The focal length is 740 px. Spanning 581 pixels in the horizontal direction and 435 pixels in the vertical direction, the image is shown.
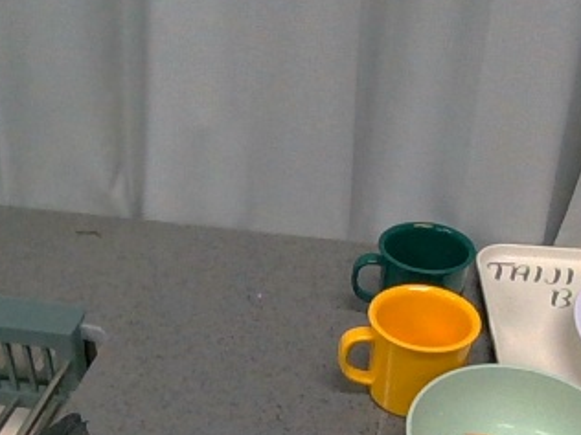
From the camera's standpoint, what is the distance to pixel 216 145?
0.70m

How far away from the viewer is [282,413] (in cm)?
50.0

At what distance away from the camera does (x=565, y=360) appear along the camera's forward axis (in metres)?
0.56

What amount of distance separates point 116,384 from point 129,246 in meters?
0.21

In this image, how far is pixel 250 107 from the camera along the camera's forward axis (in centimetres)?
68.0

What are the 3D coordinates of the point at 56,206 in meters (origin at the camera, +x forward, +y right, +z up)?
(0.764, -0.238, 0.010)

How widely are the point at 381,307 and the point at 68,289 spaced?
289 millimetres

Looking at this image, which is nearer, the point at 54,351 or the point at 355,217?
the point at 54,351

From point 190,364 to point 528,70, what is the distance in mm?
366

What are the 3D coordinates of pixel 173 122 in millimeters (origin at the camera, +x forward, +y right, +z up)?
(702, -108, 87)

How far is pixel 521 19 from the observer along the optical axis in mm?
603

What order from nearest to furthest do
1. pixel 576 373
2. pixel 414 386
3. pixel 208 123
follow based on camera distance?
1. pixel 414 386
2. pixel 576 373
3. pixel 208 123

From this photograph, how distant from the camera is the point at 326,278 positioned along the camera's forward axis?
0.67 metres

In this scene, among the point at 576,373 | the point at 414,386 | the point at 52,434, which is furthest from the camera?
the point at 576,373

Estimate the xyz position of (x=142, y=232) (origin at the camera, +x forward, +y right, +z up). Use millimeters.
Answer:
(736, -145, -16)

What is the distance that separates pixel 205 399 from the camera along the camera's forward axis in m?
0.51

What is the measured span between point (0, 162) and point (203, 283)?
0.26m

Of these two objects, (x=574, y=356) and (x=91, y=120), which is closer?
(x=574, y=356)

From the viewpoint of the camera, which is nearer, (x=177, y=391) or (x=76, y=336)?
(x=177, y=391)

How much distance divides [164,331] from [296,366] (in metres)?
0.12

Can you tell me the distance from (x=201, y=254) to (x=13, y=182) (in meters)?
0.21

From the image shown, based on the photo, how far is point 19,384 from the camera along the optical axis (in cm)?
60.9

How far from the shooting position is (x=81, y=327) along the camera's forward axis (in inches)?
23.24
